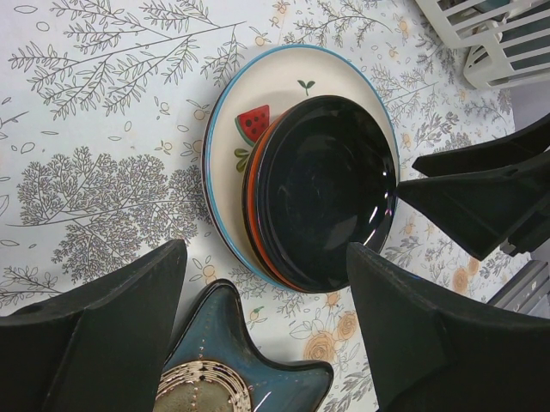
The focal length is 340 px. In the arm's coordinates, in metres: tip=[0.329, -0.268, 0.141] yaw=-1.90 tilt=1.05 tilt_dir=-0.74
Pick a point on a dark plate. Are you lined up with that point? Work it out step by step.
Dark plate: at (325, 188)
Spot straight below the gripper: (174, 239)
Offset right in the image ~ 0.106 m
Offset up in the image ~ 0.040 m
Image right, in the arm's axes = (cos(yaw), sin(yaw)) = (cos(-1.90), sin(-1.90)) = (-0.323, -0.946)
Image up, in the arm's axes = (-sin(yaw), cos(yaw)) = (0.946, -0.323)
Move = offset right * image right + offset up * image up = 0.106 * (-0.323, -0.946) + 0.040 * (0.946, -0.323) = (0.004, -0.113) m
Target = tip + move = (0.329, -0.268) + (0.004, -0.113) = (0.333, -0.381) m
Distance to move = sqrt(0.004**2 + (-0.113)**2) = 0.113 m
Lined up (within 0.02 m)? 0.113 >= 0.02, so no
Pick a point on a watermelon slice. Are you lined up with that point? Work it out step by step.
Watermelon slice: at (253, 122)
Spot straight below the gripper: (174, 239)
Offset right in the image ~ 0.051 m
Offset up in the image ~ 0.090 m
Image right, in the arm's axes = (cos(yaw), sin(yaw)) = (cos(-1.90), sin(-1.90)) = (-0.323, -0.946)
Image up, in the arm's axes = (-sin(yaw), cos(yaw)) = (0.946, -0.323)
Move = offset right * image right + offset up * image up = 0.051 * (-0.323, -0.946) + 0.090 * (0.946, -0.323) = (0.069, -0.077) m
Target = tip + move = (0.329, -0.268) + (0.069, -0.077) = (0.398, -0.345) m
Distance to move = sqrt(0.069**2 + (-0.077)**2) = 0.103 m
Lined up (within 0.02 m)? 0.103 >= 0.02, so no
